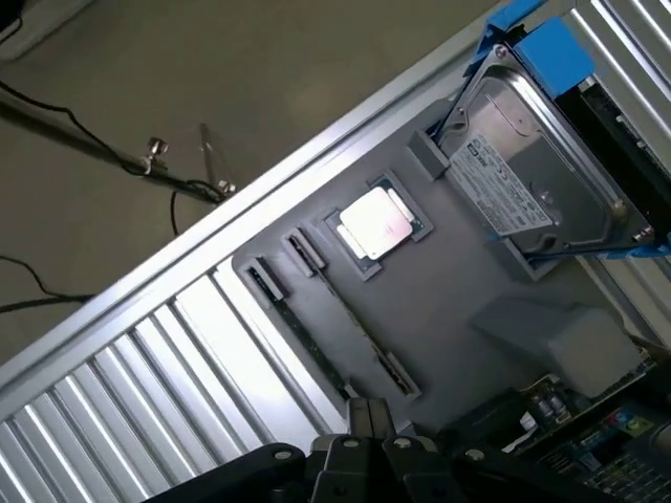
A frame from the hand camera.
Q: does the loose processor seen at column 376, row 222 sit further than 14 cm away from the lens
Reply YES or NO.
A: YES
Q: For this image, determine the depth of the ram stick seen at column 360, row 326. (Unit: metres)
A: 0.29 m.
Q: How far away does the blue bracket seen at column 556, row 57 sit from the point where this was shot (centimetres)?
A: About 15 cm from the camera.
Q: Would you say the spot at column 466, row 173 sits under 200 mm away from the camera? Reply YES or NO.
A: NO
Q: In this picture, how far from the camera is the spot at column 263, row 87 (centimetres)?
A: Depth: 119 cm.
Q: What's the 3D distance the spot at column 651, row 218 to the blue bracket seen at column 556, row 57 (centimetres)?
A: Looks like 7 cm.
